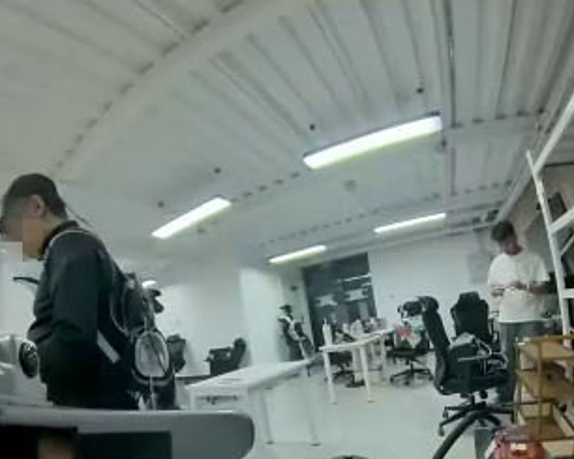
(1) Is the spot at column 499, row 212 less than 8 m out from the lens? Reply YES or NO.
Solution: YES.
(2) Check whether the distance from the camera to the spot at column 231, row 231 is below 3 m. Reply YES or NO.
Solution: NO.
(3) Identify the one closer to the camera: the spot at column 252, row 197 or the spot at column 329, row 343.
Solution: The spot at column 329, row 343.
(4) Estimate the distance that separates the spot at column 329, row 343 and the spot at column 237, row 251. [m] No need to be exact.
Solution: 2.9 m.
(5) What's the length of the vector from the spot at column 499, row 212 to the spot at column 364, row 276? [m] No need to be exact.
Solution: 2.8 m.
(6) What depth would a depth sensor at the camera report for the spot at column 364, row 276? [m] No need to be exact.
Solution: 5.4 m.
